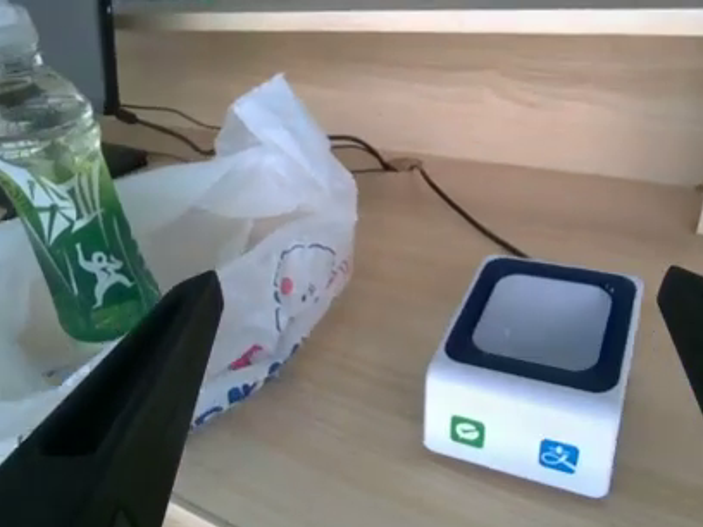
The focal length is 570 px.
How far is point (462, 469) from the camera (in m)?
0.29
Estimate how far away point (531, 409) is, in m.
0.26
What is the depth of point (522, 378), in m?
0.27
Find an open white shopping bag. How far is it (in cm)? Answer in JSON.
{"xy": [278, 259], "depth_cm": 34.7}
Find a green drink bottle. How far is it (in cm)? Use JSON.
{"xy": [52, 190], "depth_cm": 31.8}
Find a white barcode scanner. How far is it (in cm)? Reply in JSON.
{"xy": [535, 372], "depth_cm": 26.9}
